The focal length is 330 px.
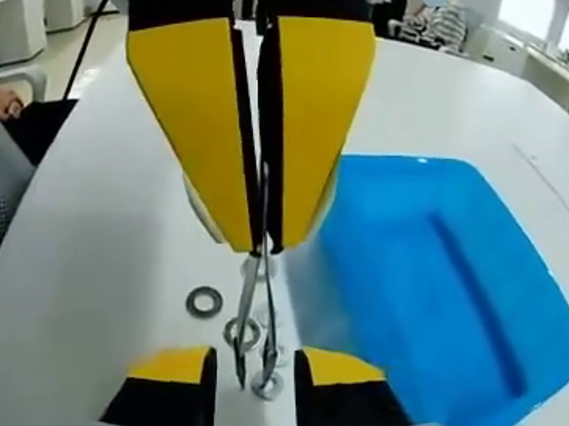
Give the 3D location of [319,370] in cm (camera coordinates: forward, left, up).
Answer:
(8.9, -1.1, -4.6)

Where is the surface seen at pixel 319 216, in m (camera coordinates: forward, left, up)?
(0.069, -0.007, -0.001)

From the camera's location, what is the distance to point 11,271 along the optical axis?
0.152 metres

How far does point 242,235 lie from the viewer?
0.213 feet

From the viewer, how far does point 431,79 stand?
1.736ft

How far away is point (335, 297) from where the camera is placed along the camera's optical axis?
186 millimetres

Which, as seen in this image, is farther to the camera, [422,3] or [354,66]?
[422,3]

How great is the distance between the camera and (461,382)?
0.493 feet

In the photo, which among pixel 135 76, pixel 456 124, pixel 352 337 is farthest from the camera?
pixel 456 124

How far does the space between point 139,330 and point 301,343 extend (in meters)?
0.083

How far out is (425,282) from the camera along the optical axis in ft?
0.656

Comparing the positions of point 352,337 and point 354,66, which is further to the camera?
point 352,337

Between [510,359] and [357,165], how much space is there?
16.2 centimetres

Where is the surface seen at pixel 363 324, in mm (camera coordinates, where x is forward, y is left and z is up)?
(156, -40, -55)

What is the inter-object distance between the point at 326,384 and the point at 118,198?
191 millimetres

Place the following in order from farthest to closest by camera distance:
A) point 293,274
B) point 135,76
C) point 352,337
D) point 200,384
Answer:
1. point 293,274
2. point 352,337
3. point 200,384
4. point 135,76

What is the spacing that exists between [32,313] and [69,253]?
1.84 inches

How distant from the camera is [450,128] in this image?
0.385m

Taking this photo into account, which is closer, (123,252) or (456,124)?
(123,252)

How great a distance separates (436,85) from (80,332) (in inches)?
23.42

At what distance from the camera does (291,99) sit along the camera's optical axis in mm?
61

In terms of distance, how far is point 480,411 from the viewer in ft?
0.448

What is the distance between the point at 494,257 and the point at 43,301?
0.282m
